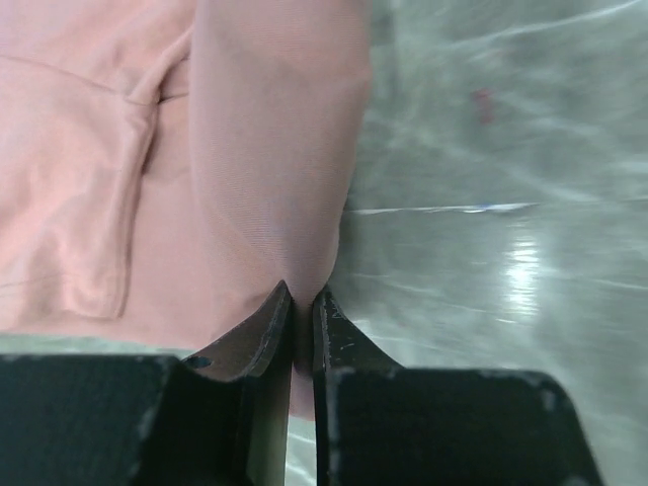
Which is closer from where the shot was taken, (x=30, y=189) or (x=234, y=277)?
(x=234, y=277)

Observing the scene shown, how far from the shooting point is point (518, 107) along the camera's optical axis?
182 millimetres

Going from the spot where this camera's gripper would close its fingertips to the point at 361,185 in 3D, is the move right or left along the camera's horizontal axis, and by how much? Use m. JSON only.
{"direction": "right", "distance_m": 0.026}

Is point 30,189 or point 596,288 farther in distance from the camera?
point 30,189

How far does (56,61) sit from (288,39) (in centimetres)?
15.2

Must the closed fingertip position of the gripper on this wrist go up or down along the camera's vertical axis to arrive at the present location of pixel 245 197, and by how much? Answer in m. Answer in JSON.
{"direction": "up", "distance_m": 0.040}

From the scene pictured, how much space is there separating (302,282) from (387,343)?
0.291 ft

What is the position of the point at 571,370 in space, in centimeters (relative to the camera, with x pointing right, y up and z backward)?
(12.2, -6.1, -19.2)

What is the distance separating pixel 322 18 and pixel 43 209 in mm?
199

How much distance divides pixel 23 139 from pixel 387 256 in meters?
0.226

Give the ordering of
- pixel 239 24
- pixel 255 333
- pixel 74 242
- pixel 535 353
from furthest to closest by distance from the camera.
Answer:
pixel 74 242, pixel 535 353, pixel 239 24, pixel 255 333

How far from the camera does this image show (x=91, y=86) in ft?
0.719

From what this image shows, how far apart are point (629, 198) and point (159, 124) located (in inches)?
9.25

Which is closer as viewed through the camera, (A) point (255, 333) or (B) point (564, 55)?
(A) point (255, 333)

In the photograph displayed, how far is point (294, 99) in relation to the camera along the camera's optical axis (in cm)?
17.0

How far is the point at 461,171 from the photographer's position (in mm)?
191

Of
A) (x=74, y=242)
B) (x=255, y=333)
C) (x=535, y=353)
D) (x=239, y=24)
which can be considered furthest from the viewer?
(x=74, y=242)

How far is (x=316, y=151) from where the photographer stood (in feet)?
0.570

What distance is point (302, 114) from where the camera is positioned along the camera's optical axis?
17.1cm

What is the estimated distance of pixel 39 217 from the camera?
238mm

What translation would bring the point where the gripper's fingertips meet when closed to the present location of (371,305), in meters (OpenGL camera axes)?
(0.031, -0.014, -0.060)

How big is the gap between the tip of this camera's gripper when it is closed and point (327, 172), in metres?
0.059

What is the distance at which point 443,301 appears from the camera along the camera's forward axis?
201mm

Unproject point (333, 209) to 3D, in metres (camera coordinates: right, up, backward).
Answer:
(0.005, 0.017, -0.186)

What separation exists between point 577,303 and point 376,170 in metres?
0.116

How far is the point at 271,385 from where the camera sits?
8.9cm

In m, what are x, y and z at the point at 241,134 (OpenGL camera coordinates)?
(-0.036, 0.050, -0.177)
